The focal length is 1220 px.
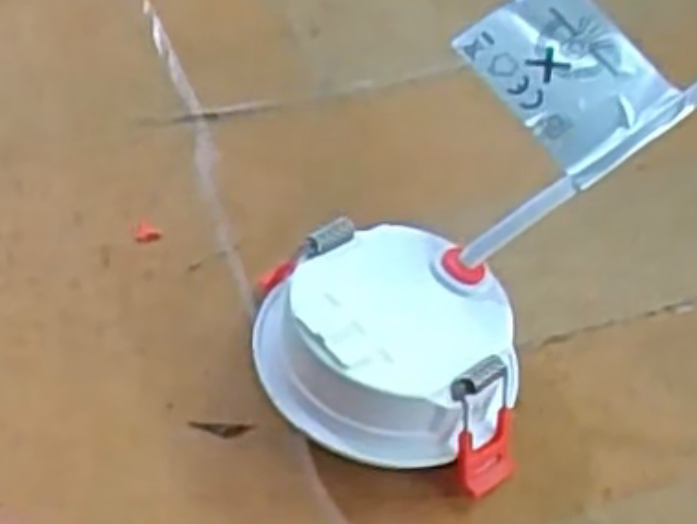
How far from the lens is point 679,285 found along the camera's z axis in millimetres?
360

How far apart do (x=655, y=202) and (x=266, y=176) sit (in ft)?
0.399

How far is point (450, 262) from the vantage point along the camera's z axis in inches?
12.97

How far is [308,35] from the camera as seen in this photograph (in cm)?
41.5

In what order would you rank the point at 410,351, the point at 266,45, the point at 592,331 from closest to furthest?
the point at 410,351 → the point at 592,331 → the point at 266,45

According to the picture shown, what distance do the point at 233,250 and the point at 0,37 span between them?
122mm

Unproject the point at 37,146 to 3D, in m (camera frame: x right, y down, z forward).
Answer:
(-0.096, -0.035, 0.387)

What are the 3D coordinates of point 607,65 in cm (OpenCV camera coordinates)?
(7.1, -5.4, 33.3)

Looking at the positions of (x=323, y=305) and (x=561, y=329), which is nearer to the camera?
(x=323, y=305)

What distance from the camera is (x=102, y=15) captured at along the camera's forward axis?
0.423 metres

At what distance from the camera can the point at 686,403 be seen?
337mm

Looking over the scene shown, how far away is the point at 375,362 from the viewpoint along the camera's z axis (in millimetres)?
305

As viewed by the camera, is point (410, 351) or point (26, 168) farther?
point (26, 168)

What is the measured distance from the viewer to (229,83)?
0.408 metres

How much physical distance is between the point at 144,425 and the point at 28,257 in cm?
6.6

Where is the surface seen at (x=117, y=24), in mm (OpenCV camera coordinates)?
(-78, -80, 422)

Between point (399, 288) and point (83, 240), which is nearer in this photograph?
point (399, 288)

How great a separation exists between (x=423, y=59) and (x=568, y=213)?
0.242ft

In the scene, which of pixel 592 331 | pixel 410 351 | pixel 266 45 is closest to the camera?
pixel 410 351

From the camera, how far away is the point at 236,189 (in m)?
0.378

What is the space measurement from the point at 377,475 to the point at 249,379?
0.045m

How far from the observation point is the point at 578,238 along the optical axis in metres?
0.371

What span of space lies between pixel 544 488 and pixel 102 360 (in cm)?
12.8
